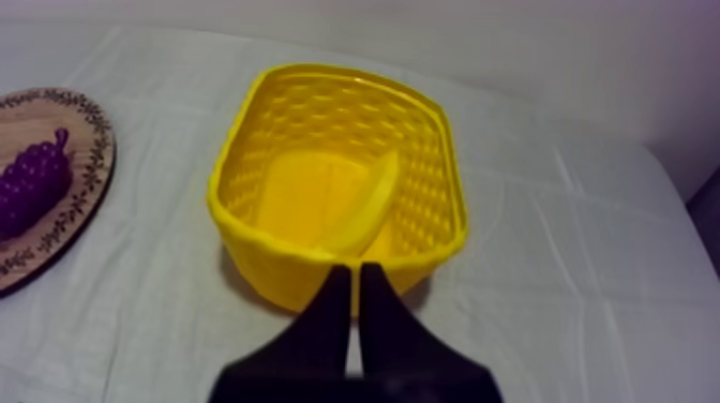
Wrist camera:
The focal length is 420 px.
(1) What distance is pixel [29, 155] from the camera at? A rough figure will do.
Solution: 0.29m
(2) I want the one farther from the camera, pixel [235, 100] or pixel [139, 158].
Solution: pixel [235, 100]
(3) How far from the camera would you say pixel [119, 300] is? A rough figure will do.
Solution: 0.28m
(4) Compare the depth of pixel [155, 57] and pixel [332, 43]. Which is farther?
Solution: pixel [332, 43]
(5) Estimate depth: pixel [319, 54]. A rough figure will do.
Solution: 0.59m
